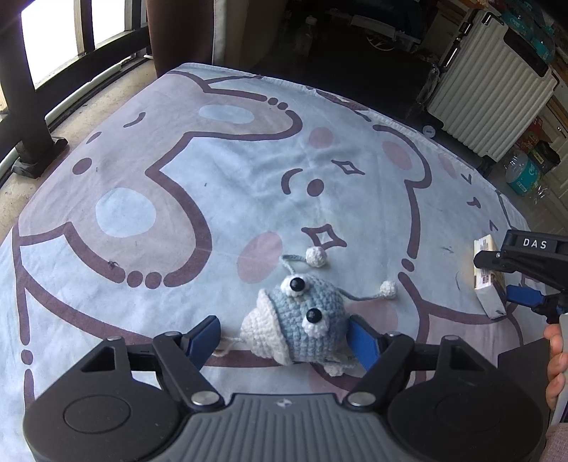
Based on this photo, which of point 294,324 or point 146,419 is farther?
point 294,324

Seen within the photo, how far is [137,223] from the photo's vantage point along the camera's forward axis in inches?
7.19

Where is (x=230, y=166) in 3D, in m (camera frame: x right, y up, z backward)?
(-0.048, 0.084, -0.227)

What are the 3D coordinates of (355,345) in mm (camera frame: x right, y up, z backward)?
(37, -43, -125)

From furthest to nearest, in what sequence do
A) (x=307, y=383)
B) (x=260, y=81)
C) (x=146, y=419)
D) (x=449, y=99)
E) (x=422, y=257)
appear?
(x=449, y=99)
(x=260, y=81)
(x=422, y=257)
(x=307, y=383)
(x=146, y=419)

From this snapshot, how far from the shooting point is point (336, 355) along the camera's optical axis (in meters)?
0.14

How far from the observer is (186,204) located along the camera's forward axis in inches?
7.83

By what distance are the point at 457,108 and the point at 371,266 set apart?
2.631ft

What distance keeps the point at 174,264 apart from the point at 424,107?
0.88m

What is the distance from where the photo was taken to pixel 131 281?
161 mm

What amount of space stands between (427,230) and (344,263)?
0.387 feet

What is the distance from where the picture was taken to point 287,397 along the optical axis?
0.201ft

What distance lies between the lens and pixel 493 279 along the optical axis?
18.9 cm

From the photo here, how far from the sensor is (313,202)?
0.23 m

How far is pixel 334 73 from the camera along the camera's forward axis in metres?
0.60

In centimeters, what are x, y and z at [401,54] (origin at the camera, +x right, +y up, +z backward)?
(32.7, 56.4, -51.2)

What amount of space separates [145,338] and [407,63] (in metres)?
0.83

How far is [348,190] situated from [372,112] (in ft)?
0.58

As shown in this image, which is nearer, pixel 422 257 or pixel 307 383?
pixel 307 383

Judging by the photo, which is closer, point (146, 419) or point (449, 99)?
point (146, 419)

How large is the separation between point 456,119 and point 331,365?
0.90 m

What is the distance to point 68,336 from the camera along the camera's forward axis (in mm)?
132

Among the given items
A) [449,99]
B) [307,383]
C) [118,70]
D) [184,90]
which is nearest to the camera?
[307,383]
